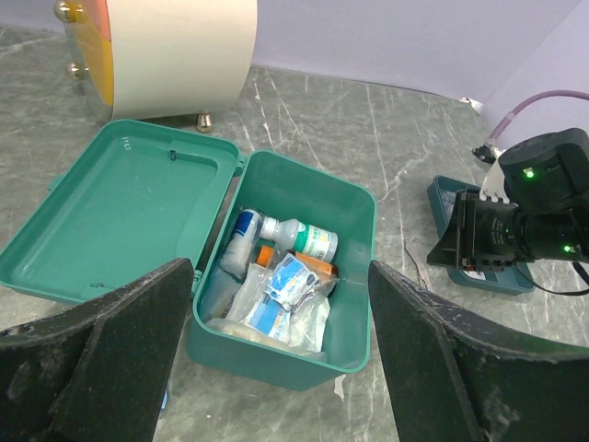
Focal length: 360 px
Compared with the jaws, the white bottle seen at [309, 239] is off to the right.
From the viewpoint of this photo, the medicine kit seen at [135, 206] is 14 in away.
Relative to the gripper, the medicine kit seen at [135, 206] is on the left.
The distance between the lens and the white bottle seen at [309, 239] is 18 in.
